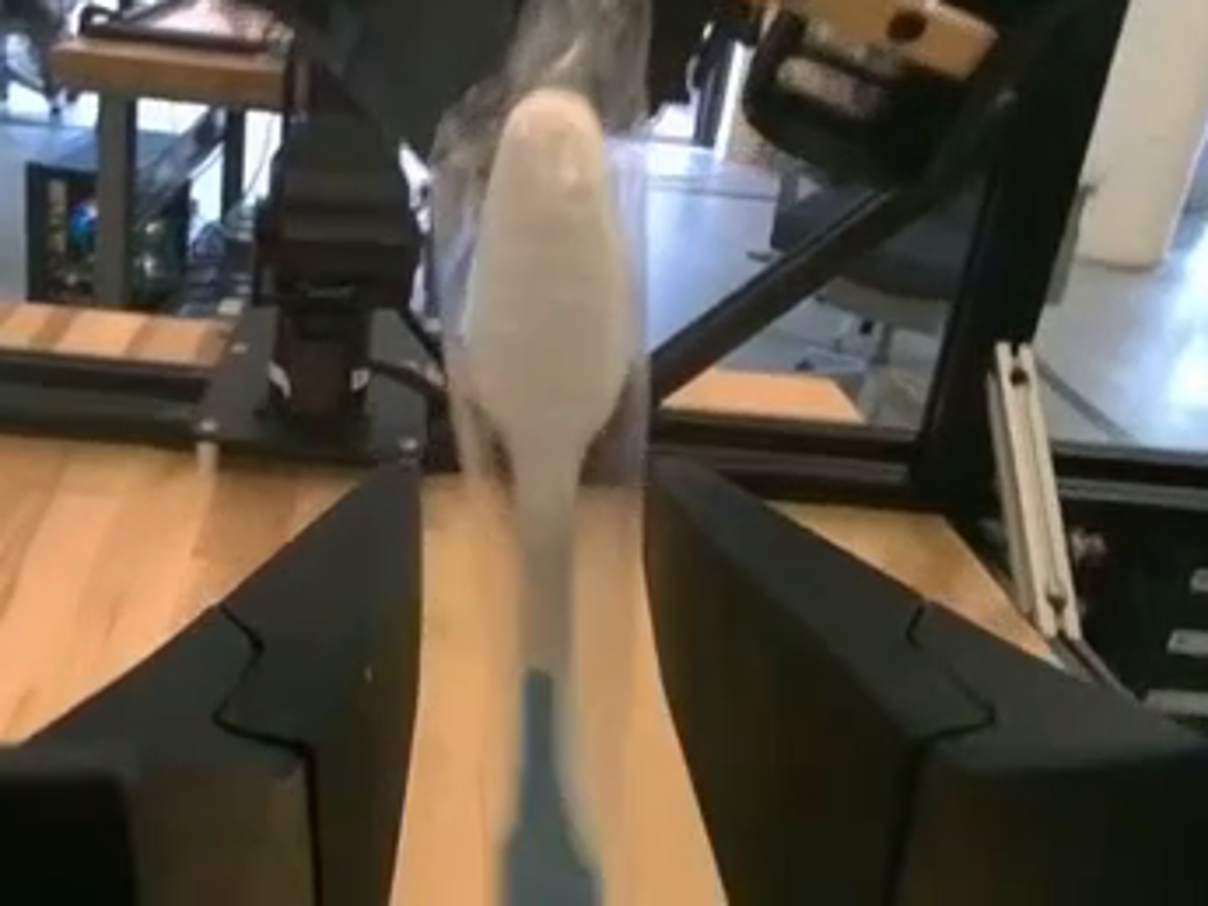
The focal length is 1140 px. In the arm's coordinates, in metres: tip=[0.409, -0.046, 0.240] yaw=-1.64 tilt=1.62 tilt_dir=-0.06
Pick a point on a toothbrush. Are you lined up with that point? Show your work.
Toothbrush: pixel (537, 313)
Where the gripper would land, going straight down: (546, 484)
Error right in the image ≈ -0.004 m
Error up in the image ≈ -0.010 m (as if seen from straight overhead; perspective puts the point's pixel above the landing spot)
Image right, in the arm's axes = (cos(yaw), sin(yaw)) = (cos(-1.64), sin(-1.64)) = (-0.069, -0.998)
Image up, in the arm's axes = (-sin(yaw), cos(yaw)) = (0.998, -0.069)
Move = error right × image right + error up × image up = -0.004 × (-0.069, -0.998) + (-0.010) × (0.998, -0.069) = (-0.010, 0.005) m
Goal = tip + move = (0.409, -0.046) + (-0.010, 0.005) = (0.399, -0.041) m
Distance to move = √((-0.010)² + 0.005²) = 0.011 m
Lined up (within 0.02 m)? 0.011 < 0.02, so yes
